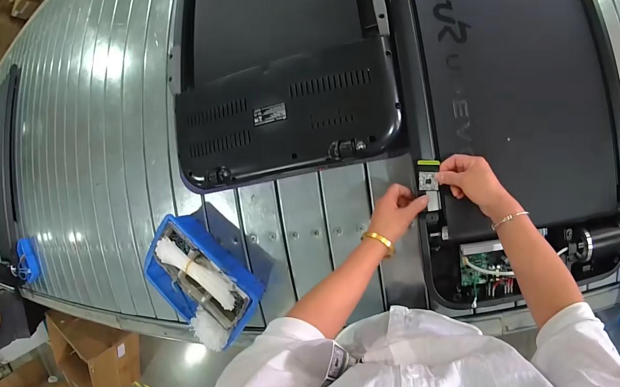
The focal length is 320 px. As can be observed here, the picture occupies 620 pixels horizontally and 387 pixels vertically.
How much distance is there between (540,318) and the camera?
317 millimetres

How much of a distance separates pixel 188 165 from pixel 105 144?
19.48 inches

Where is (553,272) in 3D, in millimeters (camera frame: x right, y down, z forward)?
(310, 106, 316)

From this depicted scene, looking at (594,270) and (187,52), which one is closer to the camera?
(594,270)

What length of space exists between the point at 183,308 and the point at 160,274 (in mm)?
103

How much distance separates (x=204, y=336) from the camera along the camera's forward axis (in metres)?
0.658

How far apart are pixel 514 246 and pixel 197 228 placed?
656mm

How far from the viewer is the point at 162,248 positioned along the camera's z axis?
2.246 ft

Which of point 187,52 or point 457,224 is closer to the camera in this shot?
point 457,224

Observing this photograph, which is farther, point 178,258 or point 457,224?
point 178,258

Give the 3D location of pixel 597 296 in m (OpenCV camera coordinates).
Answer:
(0.679, 0.262, 0.507)

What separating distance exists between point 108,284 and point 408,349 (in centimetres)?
105.0

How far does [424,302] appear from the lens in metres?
0.648

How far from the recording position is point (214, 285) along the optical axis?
0.653 metres

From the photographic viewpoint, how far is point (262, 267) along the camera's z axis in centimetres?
73.4

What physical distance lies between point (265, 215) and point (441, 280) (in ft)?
1.370

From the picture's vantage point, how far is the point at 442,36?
0.507 m

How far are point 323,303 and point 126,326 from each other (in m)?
0.900

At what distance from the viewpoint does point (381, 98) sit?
0.535 metres

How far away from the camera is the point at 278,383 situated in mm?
276

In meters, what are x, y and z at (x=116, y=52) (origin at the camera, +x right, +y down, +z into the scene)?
(-0.690, -0.458, 0.860)
